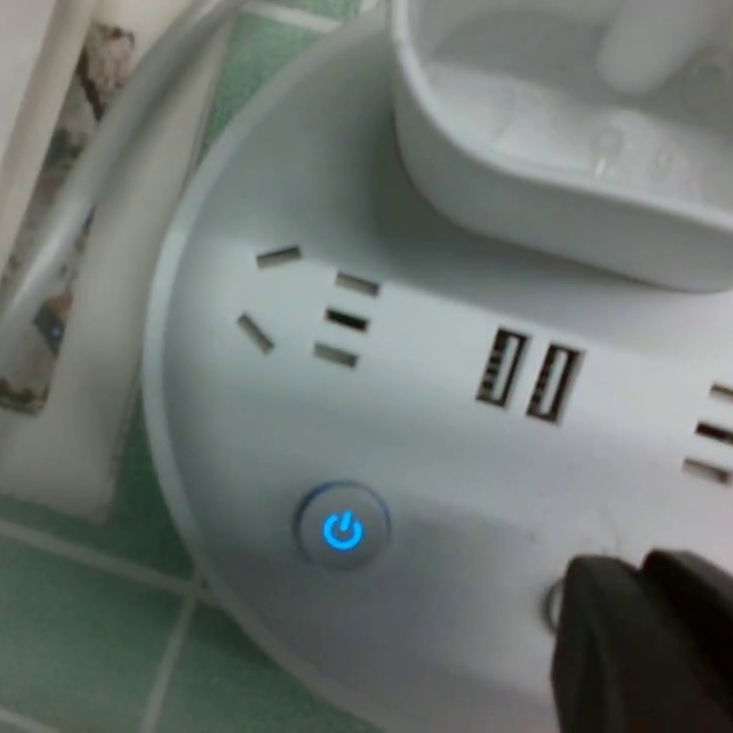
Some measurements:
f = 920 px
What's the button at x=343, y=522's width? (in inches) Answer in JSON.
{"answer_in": 0.6}

